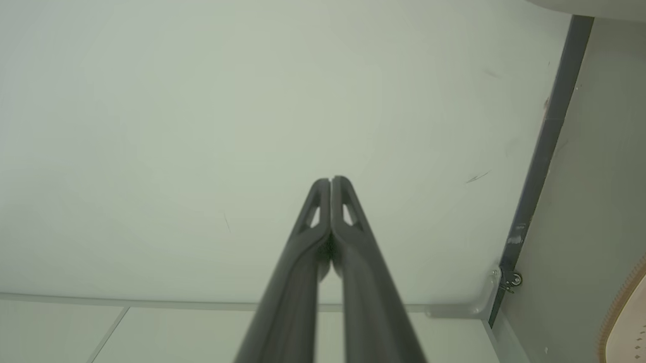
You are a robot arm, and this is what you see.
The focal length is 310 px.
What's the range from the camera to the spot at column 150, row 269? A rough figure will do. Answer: Approximately 40 inches.
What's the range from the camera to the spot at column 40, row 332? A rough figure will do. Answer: Approximately 38 inches.
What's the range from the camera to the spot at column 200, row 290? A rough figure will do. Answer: Approximately 42 inches.
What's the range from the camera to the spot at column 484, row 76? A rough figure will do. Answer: Approximately 28 inches.
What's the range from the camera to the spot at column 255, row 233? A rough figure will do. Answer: Approximately 37 inches.
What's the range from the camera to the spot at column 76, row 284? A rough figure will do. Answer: Approximately 42 inches.
